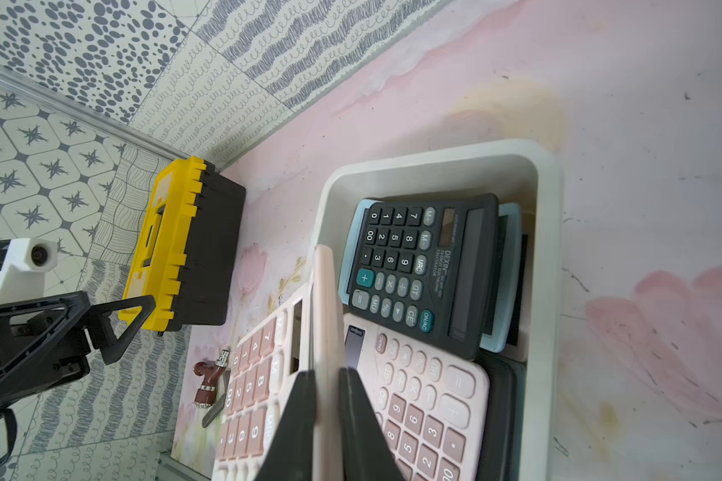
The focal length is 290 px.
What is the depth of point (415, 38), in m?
0.503
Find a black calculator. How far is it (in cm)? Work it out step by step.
Pixel: (422, 284)
Edge pixels: (411, 336), (443, 201)
Apparent size = √((443 − 411)² + (336 − 201)²) = 139 px
True size ≈ 11.7 cm
Distance from the camera = focal length × true size / apparent size = 290 × 11.7 / 139 = 24.4 cm
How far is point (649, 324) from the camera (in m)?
0.233
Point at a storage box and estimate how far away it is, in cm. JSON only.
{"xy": [513, 169], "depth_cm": 21.3}
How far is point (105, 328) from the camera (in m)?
0.325
